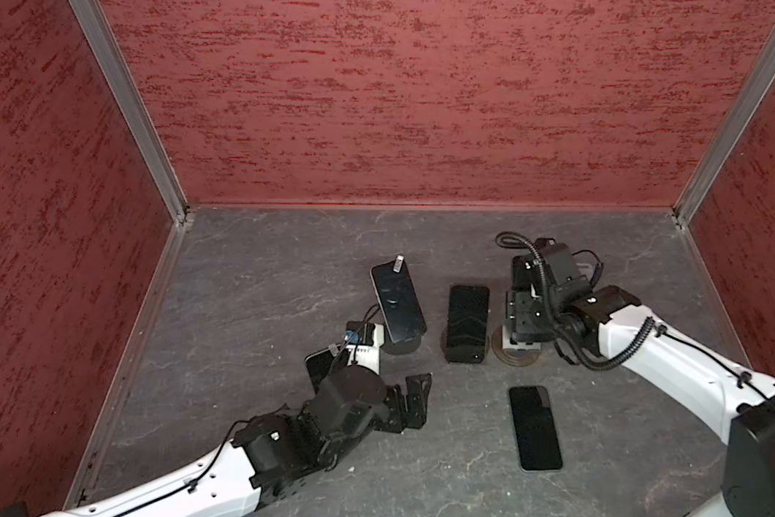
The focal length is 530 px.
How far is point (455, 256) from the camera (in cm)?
114.8
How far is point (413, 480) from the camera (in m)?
0.855
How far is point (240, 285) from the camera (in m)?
1.096
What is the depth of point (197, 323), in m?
1.038
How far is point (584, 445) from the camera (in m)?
0.891
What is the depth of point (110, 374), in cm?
101.0
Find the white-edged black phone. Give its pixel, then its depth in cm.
(537, 439), 88.6 cm
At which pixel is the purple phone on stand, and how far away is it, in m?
(396, 293), 0.962 m
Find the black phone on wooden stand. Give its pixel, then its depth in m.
(467, 307), 0.921 m
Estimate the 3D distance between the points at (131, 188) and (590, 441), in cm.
99.6
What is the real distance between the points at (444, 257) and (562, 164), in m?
0.332
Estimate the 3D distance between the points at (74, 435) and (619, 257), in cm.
110.4
